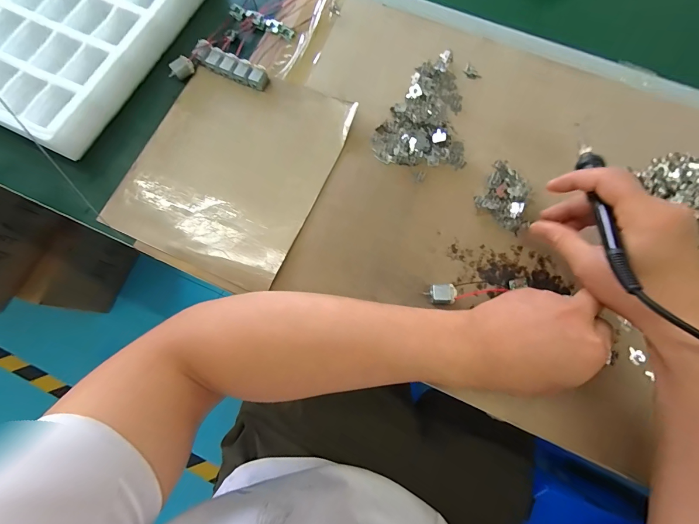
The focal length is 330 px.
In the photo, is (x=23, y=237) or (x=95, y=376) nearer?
(x=95, y=376)

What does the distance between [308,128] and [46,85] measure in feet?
0.918

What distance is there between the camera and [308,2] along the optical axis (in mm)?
416

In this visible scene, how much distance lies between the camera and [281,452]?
0.426 m

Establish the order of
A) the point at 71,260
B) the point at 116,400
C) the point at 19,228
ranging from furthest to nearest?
the point at 71,260 → the point at 19,228 → the point at 116,400

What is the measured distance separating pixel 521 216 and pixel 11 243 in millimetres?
1125

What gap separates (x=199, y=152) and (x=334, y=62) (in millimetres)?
192

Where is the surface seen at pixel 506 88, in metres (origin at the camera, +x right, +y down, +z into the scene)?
(0.186, -0.205, 0.389)

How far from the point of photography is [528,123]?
0.377 m

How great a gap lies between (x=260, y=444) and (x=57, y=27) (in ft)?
1.784

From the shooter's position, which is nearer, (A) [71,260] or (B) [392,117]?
(B) [392,117]

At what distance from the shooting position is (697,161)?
35.6cm

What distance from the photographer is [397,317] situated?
10.87 inches

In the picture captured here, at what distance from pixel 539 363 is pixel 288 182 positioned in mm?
292

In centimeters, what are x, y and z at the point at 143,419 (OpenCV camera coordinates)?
(-15.3, 11.6, 24.5)

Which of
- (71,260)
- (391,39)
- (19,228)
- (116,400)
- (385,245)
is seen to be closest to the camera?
(116,400)

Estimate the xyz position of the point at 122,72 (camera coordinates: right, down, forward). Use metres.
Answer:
(-0.251, -0.209, 0.365)

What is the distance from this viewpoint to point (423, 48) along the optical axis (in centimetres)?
40.2

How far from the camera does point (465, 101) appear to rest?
1.262 feet

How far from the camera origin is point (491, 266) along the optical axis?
0.342m

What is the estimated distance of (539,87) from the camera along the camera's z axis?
15.17 inches

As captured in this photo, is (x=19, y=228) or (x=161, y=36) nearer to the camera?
(x=161, y=36)

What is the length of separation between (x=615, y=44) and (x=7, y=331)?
192.6 centimetres
